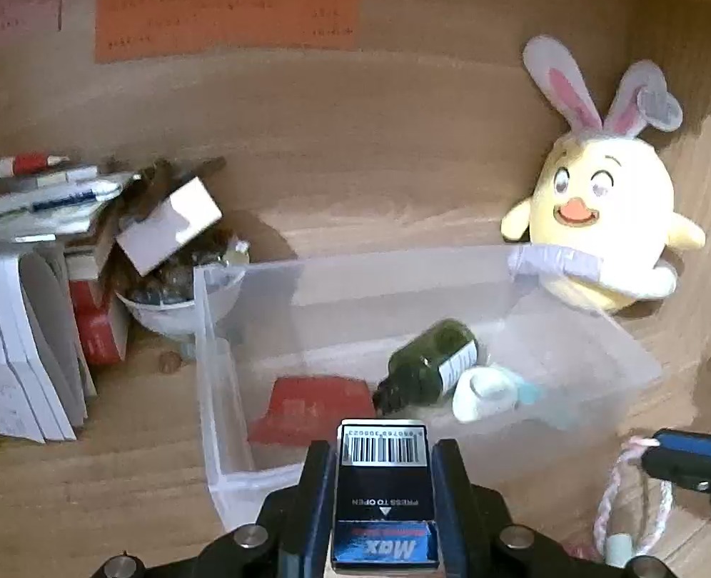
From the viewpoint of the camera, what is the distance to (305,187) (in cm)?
38.0

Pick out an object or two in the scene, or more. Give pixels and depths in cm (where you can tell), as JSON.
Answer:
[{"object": "yellow bunny-eared plush", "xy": [600, 238], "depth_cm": 33.9}, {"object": "white roll", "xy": [482, 389], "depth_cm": 26.3}, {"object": "black Max box", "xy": [384, 496], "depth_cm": 10.2}, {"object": "cord", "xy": [636, 489]}, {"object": "clear plastic bin", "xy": [222, 381]}, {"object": "dark green bottle", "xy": [434, 366], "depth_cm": 25.9}]

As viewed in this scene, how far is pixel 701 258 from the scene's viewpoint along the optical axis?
34.3 cm

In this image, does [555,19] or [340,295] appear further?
[555,19]

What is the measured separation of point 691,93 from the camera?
1.041ft

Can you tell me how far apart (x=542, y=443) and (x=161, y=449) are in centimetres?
22.7

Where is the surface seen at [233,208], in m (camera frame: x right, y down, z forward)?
(-0.106, -0.071, 0.368)

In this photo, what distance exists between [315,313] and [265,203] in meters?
0.124

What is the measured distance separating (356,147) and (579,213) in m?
0.207

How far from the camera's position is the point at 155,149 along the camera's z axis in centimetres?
31.7

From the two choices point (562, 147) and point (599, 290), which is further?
point (562, 147)

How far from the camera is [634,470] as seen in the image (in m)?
0.238

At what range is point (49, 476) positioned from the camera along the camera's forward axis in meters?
0.208

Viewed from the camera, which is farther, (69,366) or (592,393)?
(69,366)

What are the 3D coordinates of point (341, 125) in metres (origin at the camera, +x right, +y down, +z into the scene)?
(-0.013, -0.142, 0.361)

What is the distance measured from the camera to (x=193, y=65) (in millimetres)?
294

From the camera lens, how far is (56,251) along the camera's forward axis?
0.725 ft

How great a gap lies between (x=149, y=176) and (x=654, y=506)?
0.419 meters
